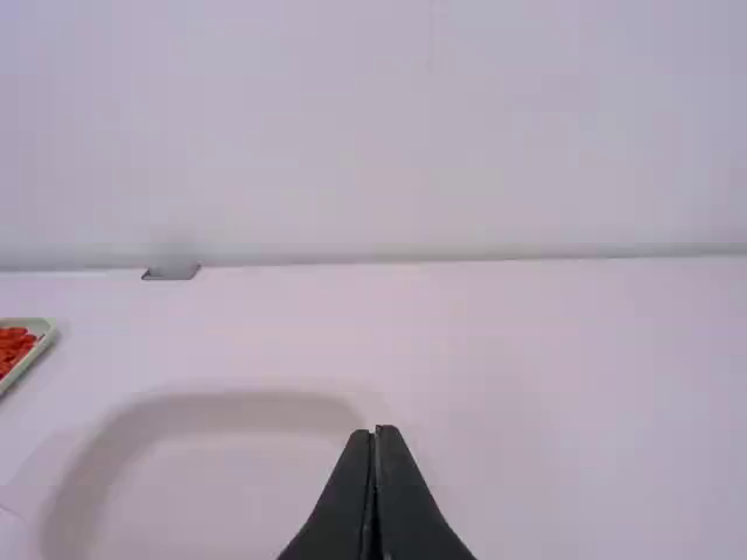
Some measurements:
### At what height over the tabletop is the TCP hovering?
18.8 centimeters.

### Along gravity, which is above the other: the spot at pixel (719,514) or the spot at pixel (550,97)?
The spot at pixel (550,97).

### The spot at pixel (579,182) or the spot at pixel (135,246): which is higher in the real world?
The spot at pixel (579,182).

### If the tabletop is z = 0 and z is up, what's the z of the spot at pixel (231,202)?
7.6 centimeters.

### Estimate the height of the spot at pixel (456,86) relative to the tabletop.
20.2 centimeters.

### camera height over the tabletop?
26.6 centimeters.

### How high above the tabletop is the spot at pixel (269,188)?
9.3 centimeters.

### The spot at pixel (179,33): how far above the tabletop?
25.7 centimeters.

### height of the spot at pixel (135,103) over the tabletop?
19.1 centimeters.

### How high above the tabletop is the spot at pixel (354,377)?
0.0 centimeters.

